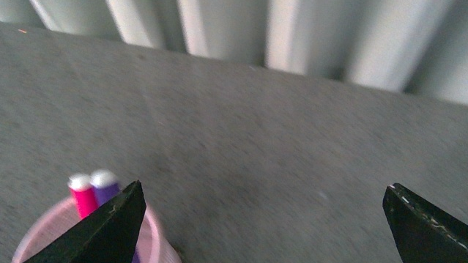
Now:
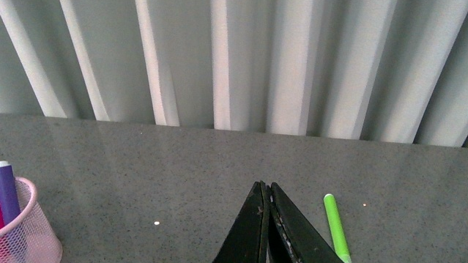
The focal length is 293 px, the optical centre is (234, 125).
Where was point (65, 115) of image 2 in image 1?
[150, 44]
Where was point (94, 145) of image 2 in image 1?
[194, 95]
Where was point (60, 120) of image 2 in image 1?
[144, 51]
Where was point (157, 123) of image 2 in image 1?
[272, 67]
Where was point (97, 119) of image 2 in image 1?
[192, 53]
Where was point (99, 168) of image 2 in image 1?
[206, 134]
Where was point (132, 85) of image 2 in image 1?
[242, 9]
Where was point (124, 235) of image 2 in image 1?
[261, 258]
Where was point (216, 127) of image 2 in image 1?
[355, 81]
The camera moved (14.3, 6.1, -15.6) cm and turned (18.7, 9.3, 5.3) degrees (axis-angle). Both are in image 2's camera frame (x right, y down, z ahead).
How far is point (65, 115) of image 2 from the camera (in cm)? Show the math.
Match in image 1: (150, 44)
Lens distortion: small
With the camera's turn undone = (150, 44) rotated by (-18.7, -9.3, -5.3) degrees = (96, 150)
Disparity in y = 150 - 115 = 35 px
Pixels from centre = 150 - 125 = 25 px
Depth = (focal length × move down - pixels from centre × move ahead) / disparity = (293 × 6.1 - 25 × (-15.6)) / 35 = (1787.3 - (-390)) / 35 = 2177.3 / 35 = 62.2 cm
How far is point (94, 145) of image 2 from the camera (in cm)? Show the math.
Match in image 1: (194, 95)
Lens distortion: small
With the camera's turn undone = (194, 95) rotated by (-18.7, -9.3, -5.3) degrees = (144, 199)
Disparity in y = 199 - 145 = 54 px
Pixels from centre = 199 - 125 = 74 px
Depth = (focal length × move down - pixels from centre × move ahead) / disparity = (293 × 6.1 - 74 × (-15.6)) / 54 = (1787.3 - (-1154.4)) / 54 = 2941.7 / 54 = 54.5 cm
